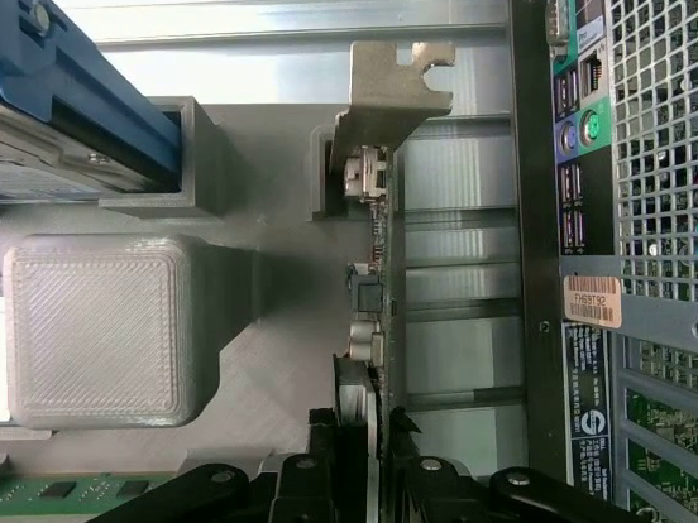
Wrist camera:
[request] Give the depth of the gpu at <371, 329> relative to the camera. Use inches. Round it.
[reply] About 6 inches.
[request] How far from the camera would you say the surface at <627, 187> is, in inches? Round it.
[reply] About 6 inches.
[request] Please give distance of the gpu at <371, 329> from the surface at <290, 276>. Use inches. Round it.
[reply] About 3 inches.
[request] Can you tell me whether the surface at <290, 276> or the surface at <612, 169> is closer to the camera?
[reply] The surface at <612, 169>.
